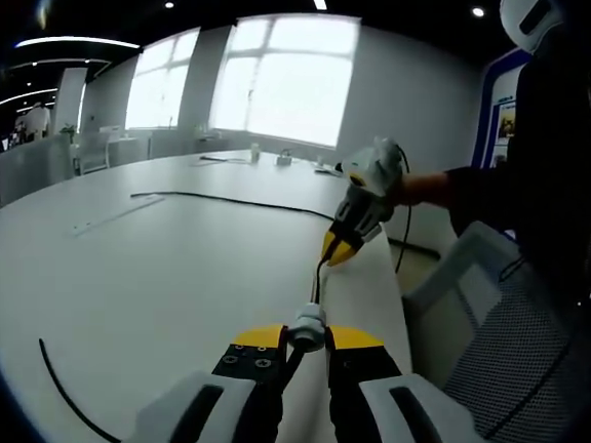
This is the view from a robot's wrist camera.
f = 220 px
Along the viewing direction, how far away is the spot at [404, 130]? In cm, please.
195.7
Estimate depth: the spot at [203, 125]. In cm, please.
264.4
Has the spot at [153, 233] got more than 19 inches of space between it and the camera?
no
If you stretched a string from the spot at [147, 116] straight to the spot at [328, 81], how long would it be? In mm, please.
3178
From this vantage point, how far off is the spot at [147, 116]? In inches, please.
114.2
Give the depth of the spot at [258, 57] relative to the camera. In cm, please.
219.9
